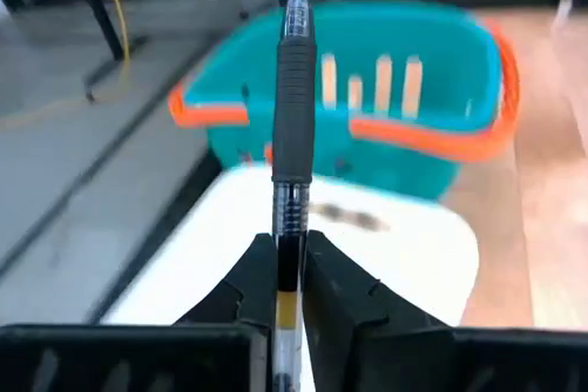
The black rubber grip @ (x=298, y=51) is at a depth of 9.5 centimetres.
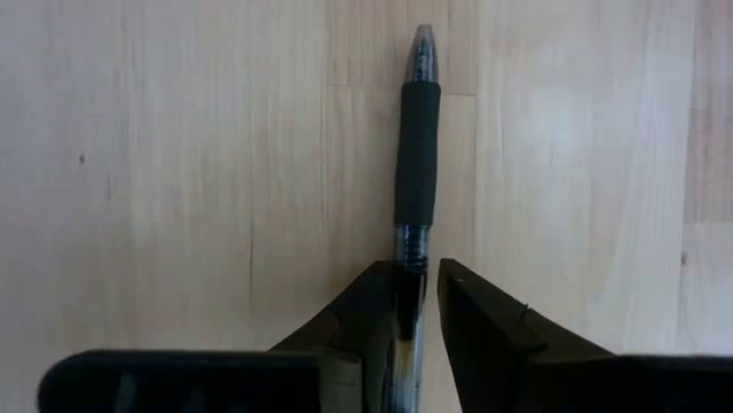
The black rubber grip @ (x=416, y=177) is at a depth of 8.3 centimetres.
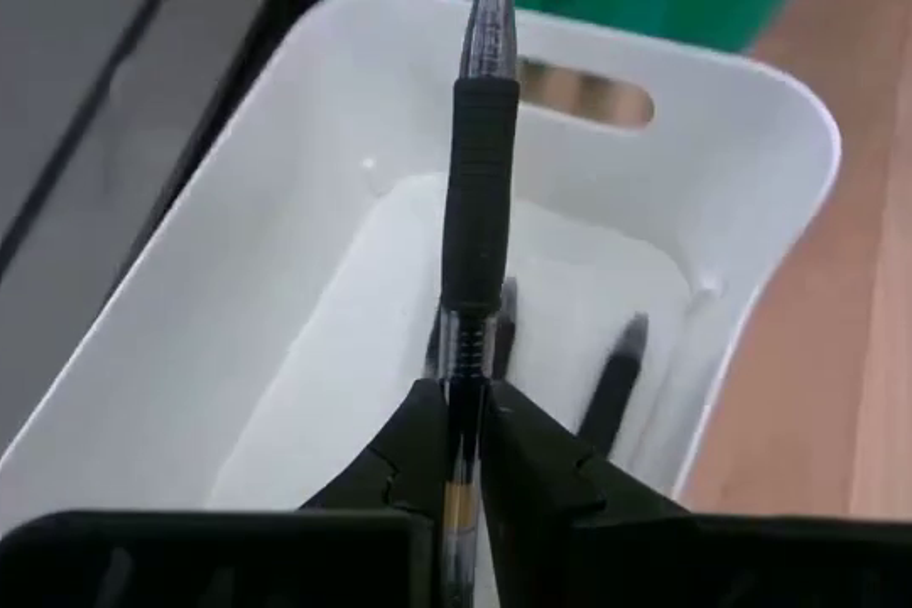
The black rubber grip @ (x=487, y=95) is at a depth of 9.6 centimetres.
